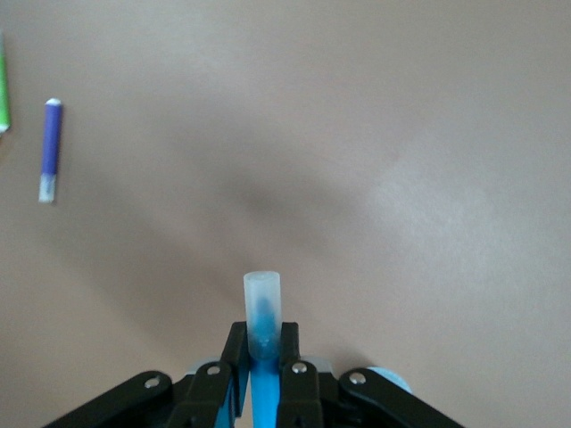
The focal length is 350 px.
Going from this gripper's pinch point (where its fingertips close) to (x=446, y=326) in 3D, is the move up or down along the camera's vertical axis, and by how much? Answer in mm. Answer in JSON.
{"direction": "down", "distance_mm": 60}

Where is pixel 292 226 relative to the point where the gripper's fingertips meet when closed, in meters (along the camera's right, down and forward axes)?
(0.016, -0.048, 0.233)

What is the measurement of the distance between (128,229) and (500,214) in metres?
0.43

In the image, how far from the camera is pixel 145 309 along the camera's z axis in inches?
17.40

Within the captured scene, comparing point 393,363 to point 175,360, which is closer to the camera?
point 393,363

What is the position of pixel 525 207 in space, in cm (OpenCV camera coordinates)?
(24.1, -0.8, 34.7)

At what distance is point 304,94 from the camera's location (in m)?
0.39

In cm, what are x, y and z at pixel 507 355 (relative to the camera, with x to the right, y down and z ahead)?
(23.0, 14.7, 35.8)

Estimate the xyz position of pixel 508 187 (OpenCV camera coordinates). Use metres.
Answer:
(0.225, -0.028, 0.349)

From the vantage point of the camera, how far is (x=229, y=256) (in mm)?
414

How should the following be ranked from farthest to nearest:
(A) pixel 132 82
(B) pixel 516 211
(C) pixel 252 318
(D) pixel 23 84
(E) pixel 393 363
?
(D) pixel 23 84, (A) pixel 132 82, (E) pixel 393 363, (B) pixel 516 211, (C) pixel 252 318

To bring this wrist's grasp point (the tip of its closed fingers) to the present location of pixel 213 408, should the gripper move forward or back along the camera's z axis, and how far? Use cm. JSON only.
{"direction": "back", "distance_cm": 7.2}

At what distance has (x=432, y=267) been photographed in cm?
36.9

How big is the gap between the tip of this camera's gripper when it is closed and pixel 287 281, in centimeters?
23.9

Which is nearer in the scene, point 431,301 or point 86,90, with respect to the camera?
point 431,301

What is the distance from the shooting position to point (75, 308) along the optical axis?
0.46 metres

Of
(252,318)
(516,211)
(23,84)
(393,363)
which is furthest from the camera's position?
(23,84)

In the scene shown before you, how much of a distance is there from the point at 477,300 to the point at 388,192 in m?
0.15

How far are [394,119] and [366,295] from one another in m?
0.20

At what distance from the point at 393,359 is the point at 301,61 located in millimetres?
348

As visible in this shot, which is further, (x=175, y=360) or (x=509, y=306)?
(x=175, y=360)

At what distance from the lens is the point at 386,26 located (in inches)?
14.33

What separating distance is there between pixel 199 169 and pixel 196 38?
155 mm

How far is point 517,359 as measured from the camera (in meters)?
0.36

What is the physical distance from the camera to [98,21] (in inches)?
17.02

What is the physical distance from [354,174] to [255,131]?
0.12 meters

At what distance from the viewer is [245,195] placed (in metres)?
0.41
